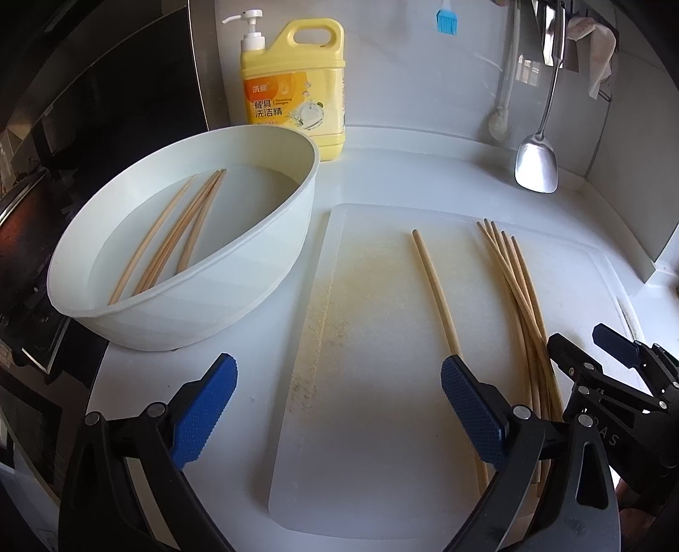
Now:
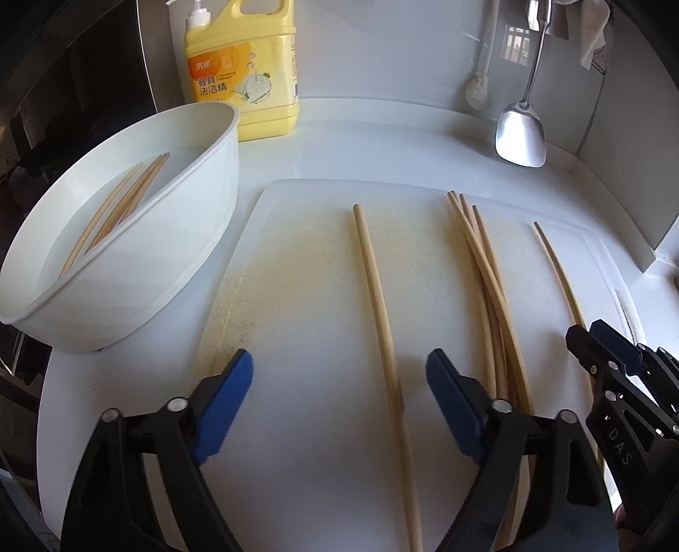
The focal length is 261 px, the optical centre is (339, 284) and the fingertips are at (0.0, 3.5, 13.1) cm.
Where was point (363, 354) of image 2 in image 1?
[433, 349]
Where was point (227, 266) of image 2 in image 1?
[311, 275]
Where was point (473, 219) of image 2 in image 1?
[502, 242]
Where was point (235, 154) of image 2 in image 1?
[314, 184]
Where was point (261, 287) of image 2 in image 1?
[349, 293]
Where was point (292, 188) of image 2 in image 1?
[356, 211]
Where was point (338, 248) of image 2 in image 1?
[405, 264]
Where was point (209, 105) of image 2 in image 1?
[273, 130]
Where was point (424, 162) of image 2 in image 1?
[457, 191]
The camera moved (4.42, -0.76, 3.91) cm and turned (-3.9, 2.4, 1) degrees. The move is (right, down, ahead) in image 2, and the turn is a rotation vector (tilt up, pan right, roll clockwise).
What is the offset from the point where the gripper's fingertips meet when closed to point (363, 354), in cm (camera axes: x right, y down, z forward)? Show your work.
Match in image 1: (433, 349)
Lens distortion: too large to triangulate
Depth by eye ≈ 12.3 cm
Right of the camera = (x − centre x) × depth / focal length = (363 − 339) × 12.3 / 261 = 1.1 cm
Down from the camera = (y − centre y) × depth / focal length = (354 − 284) × 12.3 / 261 = 3.3 cm
From the fingertips = (right, down, depth) − fingertips = (1.1, 3.3, 12.3) − (0.0, 3.5, 13.1) = (1.1, -0.2, -0.8) cm
Between the fingers? yes
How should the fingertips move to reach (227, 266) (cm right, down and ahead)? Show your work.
Match in image 1: (311, 275)
Lens distortion: too large to triangulate
Depth by eye ≈ 16.5 cm
Right of the camera ≈ -7.6 cm
Down from the camera ≈ -1.2 cm
From the fingertips = (right, down, depth) − fingertips = (-7.6, -1.2, 16.5) − (0.0, 3.5, 13.1) = (-7.6, -4.7, 3.4) cm
Between the fingers? no
